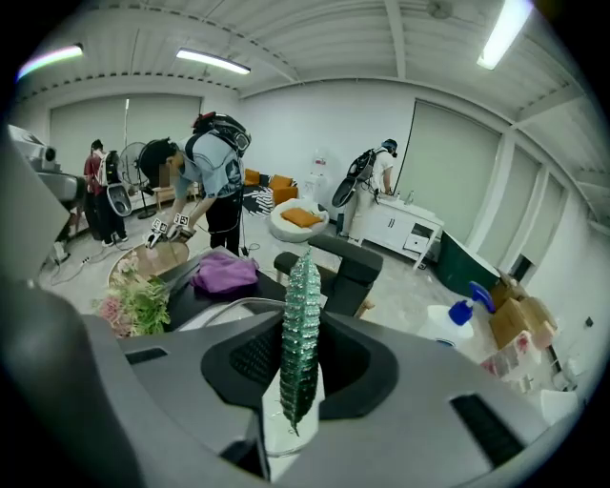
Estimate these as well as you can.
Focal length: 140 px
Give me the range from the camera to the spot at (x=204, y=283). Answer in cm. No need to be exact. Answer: Somewhere near 26 cm.
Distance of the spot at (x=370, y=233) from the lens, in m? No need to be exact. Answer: Roughly 2.07 m.
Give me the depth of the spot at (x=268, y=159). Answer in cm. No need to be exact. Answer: 307 cm, roughly.
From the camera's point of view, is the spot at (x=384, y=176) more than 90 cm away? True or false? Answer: True
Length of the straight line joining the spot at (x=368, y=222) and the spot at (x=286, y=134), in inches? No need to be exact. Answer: About 98 in apart.
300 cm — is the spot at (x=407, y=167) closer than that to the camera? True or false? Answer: True
